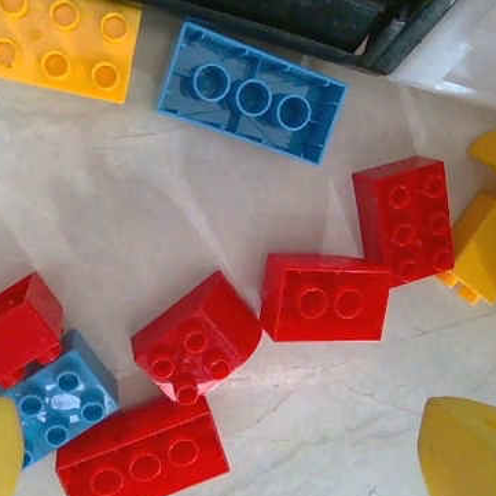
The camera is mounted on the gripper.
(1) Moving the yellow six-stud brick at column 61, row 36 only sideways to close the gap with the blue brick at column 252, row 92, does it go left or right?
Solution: right
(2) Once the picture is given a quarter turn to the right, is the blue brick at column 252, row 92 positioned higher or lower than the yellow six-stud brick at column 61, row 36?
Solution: lower
